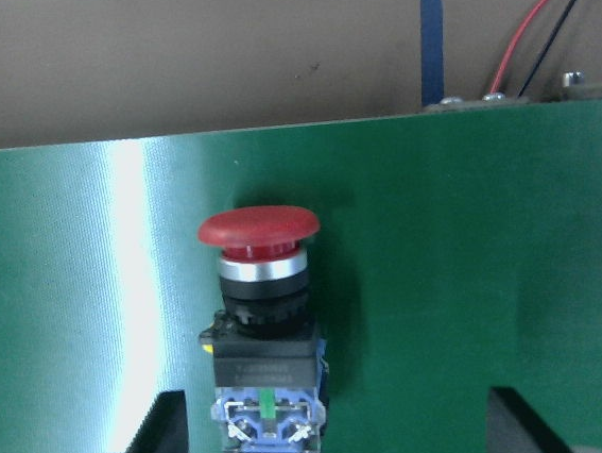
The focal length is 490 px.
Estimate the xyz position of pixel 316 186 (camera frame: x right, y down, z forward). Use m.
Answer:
(0.006, -0.014, 0.175)

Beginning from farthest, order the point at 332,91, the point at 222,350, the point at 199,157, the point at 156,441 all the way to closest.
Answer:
the point at 332,91 > the point at 199,157 > the point at 222,350 > the point at 156,441

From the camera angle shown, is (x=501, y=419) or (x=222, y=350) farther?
(x=222, y=350)

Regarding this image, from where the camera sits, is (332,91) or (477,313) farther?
(332,91)

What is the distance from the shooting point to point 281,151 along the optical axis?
0.174m

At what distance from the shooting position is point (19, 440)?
199 millimetres

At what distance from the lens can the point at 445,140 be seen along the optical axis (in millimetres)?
168

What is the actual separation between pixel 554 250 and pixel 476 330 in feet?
0.127

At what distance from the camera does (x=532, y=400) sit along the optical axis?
17.8cm

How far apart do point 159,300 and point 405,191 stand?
0.326ft

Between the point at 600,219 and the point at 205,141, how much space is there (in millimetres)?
139

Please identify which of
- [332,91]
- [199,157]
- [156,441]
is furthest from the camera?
[332,91]

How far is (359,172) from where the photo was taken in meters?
0.173

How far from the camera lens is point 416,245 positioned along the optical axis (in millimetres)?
176

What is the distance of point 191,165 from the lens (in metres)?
0.178

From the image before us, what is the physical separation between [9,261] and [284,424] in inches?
4.84

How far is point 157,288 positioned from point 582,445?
0.165 meters

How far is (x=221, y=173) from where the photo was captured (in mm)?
178

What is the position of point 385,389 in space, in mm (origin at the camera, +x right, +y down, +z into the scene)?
(31, 60, 183)

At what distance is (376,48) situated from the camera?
234 millimetres

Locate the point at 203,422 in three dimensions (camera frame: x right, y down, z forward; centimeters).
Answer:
(-3.8, 7.6, 19.1)

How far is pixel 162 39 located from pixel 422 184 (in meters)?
0.152
